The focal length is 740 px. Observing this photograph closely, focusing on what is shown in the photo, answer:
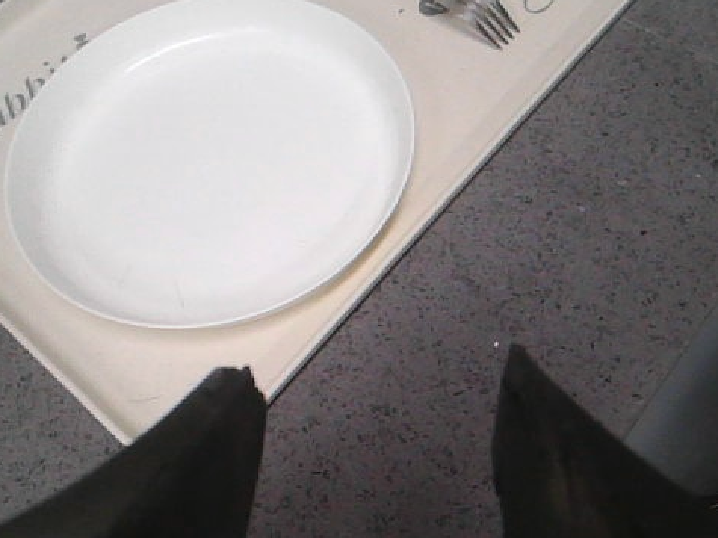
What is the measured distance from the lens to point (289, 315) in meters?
0.310

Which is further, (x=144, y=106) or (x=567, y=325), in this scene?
(x=144, y=106)

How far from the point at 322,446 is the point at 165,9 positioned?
0.234 metres

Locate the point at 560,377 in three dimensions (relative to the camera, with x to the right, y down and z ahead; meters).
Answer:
(0.078, 0.042, 0.287)

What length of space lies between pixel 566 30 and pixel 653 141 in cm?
7.6

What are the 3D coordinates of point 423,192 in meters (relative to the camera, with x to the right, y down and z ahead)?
(0.029, -0.034, 0.330)

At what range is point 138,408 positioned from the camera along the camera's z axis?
0.976 ft

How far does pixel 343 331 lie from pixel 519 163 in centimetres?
11.2

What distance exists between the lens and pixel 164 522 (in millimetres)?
83

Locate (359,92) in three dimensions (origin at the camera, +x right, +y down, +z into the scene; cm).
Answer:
(0.0, -8.5, 35.5)

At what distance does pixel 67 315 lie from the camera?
1.050ft

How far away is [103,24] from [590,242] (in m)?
0.281

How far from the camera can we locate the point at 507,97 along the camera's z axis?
352 millimetres

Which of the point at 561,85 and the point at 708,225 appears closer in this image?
the point at 708,225

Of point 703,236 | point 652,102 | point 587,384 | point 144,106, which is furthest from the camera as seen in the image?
point 144,106

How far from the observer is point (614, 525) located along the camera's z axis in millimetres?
80

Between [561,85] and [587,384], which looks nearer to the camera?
[587,384]

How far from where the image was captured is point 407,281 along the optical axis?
31.3 centimetres

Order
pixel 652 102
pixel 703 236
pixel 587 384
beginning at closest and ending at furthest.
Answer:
pixel 587 384, pixel 703 236, pixel 652 102

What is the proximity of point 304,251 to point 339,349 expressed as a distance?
47 mm

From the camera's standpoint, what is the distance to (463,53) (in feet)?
1.205

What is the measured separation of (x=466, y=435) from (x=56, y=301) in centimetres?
18.2

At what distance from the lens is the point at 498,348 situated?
0.967ft
